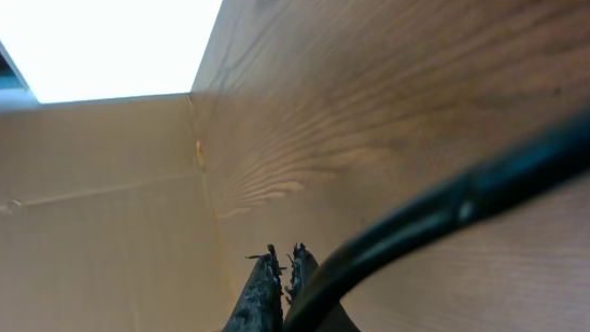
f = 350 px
**Question:** What depth would a depth sensor at the camera report for the spot at (342, 205)?
**Answer:** 35.5 centimetres.

**Question:** So how far away from us is the spot at (405, 18) in this picture?
**Answer:** 24.7 centimetres.

**Question:** Which one is closer up, the spot at (290, 46) or the spot at (75, 137)?
**Answer:** The spot at (290, 46).

**Question:** Looking at this photo, what's the depth of the spot at (548, 327)?
**Answer:** 19.8 centimetres.

**Question:** How far is the spot at (55, 3) from me, looking through this camera?
**Answer:** 50.0 centimetres.

**Question:** Estimate depth: the spot at (213, 198).
**Answer:** 83.9 centimetres.

**Question:** If I drew a straight line from the spot at (75, 137) to the spot at (548, 327), how long would it be?
**Answer:** 89.6 centimetres.

